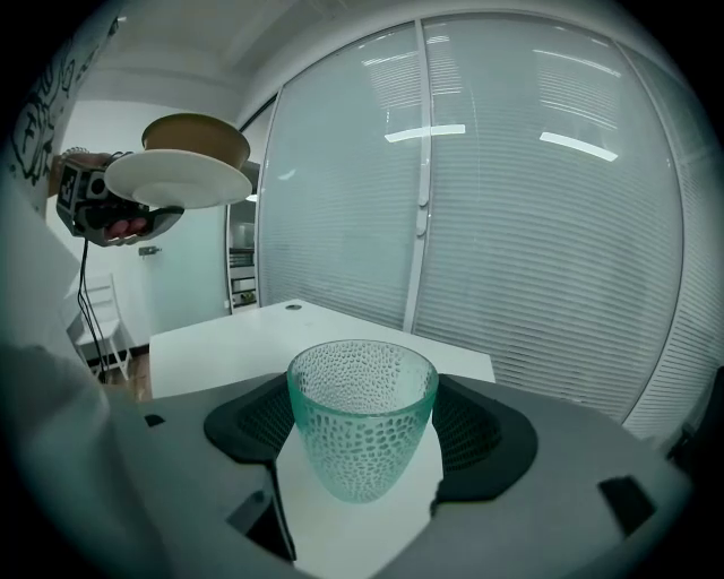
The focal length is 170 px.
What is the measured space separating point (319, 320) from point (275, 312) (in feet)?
0.618

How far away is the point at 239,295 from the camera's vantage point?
214.0 cm

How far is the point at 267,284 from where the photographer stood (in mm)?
1143

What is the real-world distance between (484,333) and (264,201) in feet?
4.815

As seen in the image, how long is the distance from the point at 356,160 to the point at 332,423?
86.5 cm

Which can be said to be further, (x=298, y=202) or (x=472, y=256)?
(x=298, y=202)

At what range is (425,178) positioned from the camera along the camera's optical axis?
1.698 ft

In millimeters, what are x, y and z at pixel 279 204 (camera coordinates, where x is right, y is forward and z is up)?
(-520, 958, 534)

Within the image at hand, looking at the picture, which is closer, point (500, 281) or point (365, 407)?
point (365, 407)

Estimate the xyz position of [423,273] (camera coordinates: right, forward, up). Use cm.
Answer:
(21.6, 57.4, 5.3)

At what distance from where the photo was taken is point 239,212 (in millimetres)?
2531

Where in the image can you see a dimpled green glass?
[362, 413]

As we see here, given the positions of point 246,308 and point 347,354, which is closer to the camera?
point 347,354

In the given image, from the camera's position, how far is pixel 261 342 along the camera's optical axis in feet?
1.330

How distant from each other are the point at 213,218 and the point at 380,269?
198.1 centimetres

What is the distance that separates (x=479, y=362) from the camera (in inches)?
14.06

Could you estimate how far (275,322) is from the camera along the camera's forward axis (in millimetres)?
528

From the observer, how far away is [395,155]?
57.0cm
